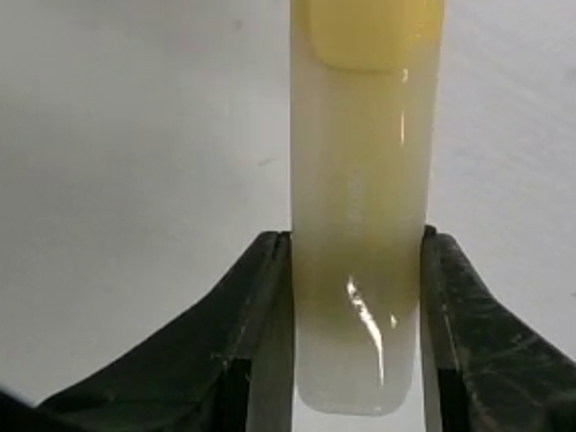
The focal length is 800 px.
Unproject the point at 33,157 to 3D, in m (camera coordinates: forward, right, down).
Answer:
(0.220, -0.066, -0.016)

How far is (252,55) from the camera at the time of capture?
21.4cm

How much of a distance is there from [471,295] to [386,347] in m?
0.04

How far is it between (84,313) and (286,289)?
0.439ft

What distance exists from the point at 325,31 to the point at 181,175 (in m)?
0.11

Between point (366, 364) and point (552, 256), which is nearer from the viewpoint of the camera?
point (366, 364)

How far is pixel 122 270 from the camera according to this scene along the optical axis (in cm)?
23.4

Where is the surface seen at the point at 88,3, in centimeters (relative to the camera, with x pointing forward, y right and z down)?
(20.6, -5.0, -5.4)

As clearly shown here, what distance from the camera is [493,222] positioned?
237mm

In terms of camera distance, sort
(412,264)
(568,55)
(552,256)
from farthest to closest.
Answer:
(552,256)
(568,55)
(412,264)

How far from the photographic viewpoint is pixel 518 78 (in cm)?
22.1

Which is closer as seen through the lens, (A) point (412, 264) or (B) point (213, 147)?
(A) point (412, 264)

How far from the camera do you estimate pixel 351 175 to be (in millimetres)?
128

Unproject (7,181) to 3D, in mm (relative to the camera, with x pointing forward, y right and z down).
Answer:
(222, -74, -10)

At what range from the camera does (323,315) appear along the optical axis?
14.1 cm

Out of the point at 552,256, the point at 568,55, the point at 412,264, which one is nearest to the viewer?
the point at 412,264

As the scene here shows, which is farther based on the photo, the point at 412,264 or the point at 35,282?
the point at 35,282

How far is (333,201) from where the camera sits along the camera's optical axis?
131 millimetres

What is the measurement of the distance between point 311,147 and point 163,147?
3.93 inches

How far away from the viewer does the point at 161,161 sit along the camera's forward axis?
0.731ft

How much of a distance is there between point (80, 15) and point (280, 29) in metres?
0.05

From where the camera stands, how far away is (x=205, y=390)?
0.258 feet

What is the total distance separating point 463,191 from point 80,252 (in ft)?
0.36
